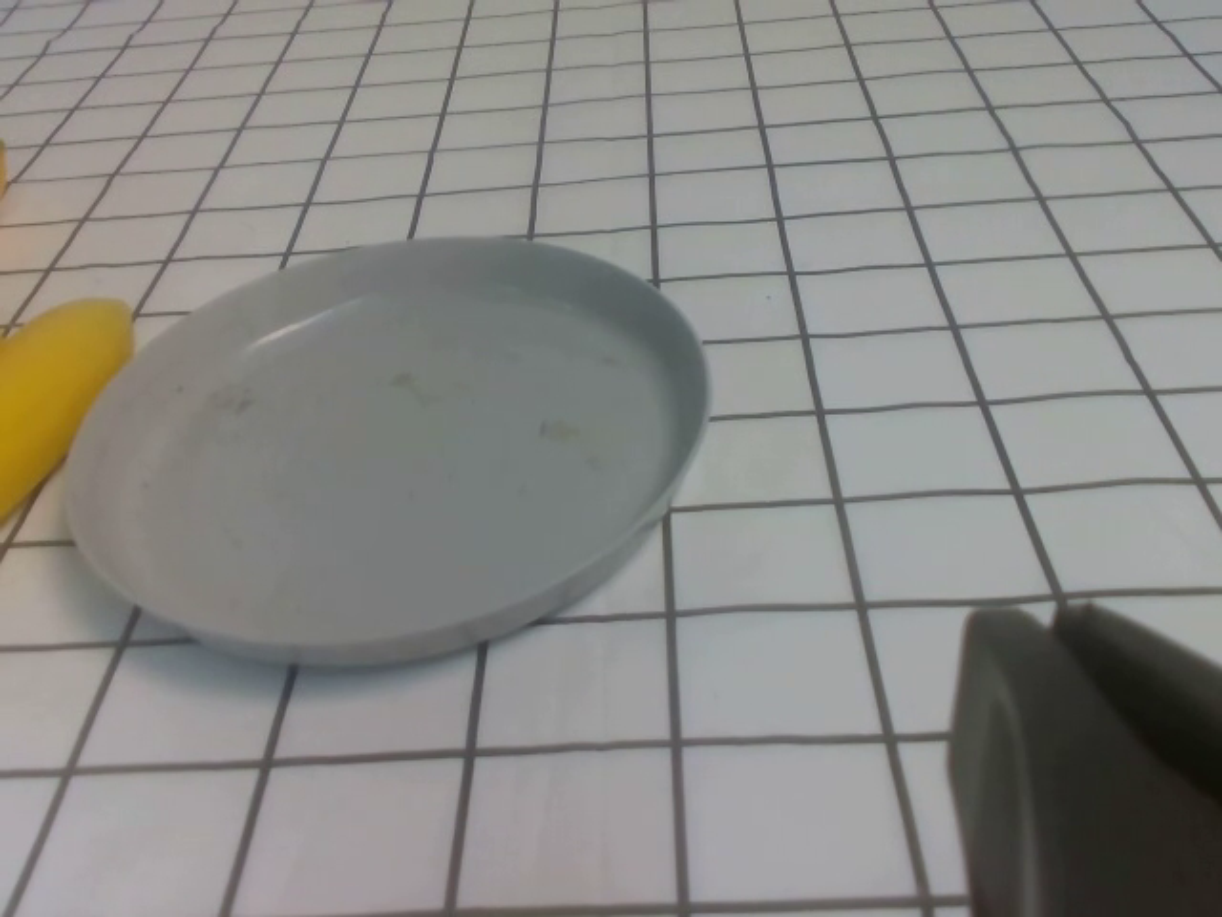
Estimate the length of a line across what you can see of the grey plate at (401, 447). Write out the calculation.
Actual size ≈ 17.6 cm
Edge pixels: (67, 504), (708, 403)
Apparent size = √((708 − 67)² + (504 − 403)²) = 649 px
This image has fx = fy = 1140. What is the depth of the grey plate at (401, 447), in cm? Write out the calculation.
Distance = focal length × actual size / apparent size = 1140 × 17.6 / 649 = 30.9 cm
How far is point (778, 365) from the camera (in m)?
0.35
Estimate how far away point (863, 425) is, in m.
0.33
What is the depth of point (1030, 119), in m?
0.46
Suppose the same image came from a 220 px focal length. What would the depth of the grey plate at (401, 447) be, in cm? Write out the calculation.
Distance = focal length × actual size / apparent size = 220 × 17.6 / 649 = 6.0 cm
